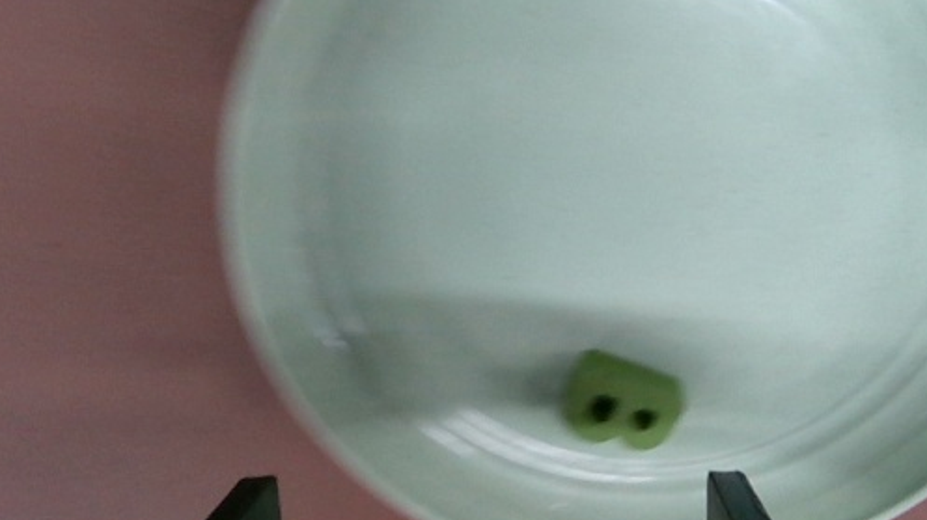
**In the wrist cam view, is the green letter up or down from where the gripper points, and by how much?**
About 0.007 m up.

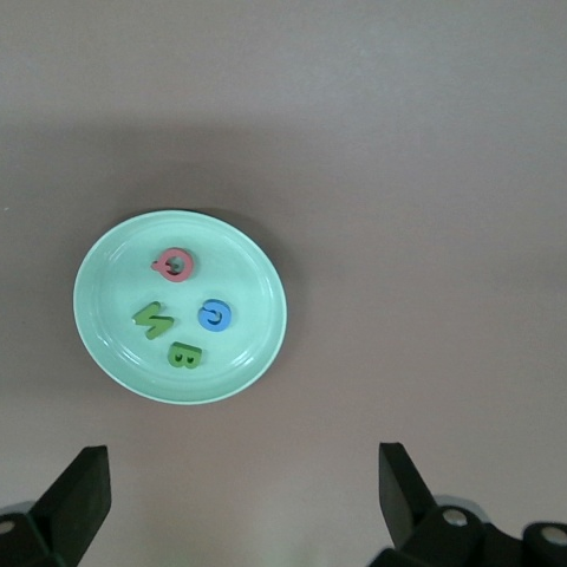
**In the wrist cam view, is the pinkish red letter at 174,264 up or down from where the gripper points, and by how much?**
About 0.048 m up.

